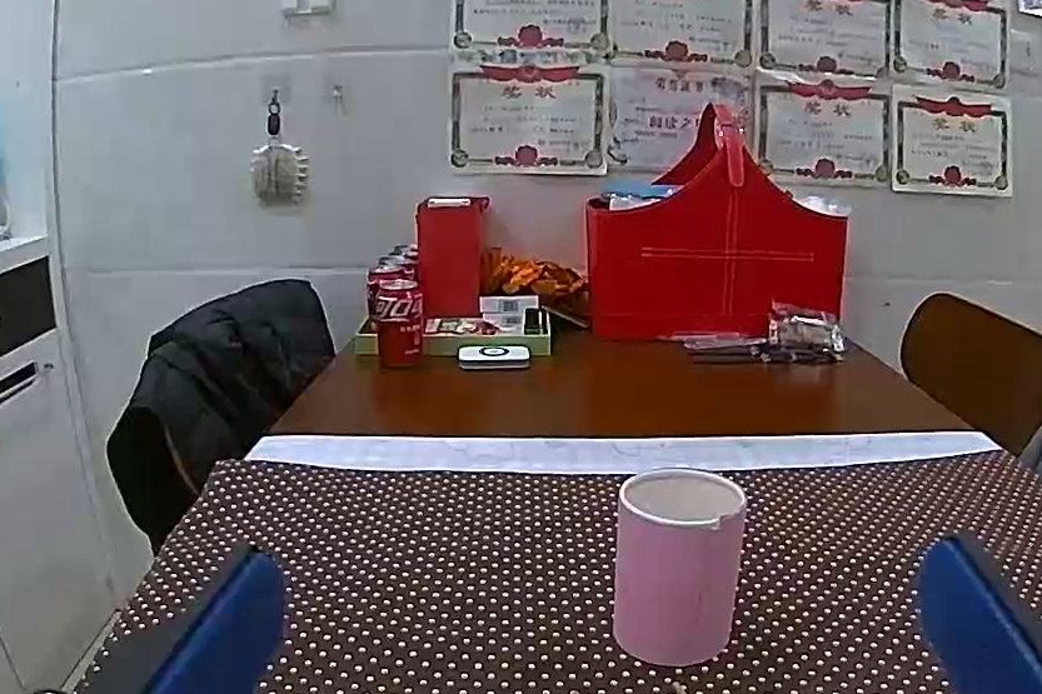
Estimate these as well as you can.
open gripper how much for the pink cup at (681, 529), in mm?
About 76 millimetres
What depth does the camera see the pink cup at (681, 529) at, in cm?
About 44.0 centimetres
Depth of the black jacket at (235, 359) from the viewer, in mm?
About 894 millimetres
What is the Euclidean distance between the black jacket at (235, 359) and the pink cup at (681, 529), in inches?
About 27.0 inches
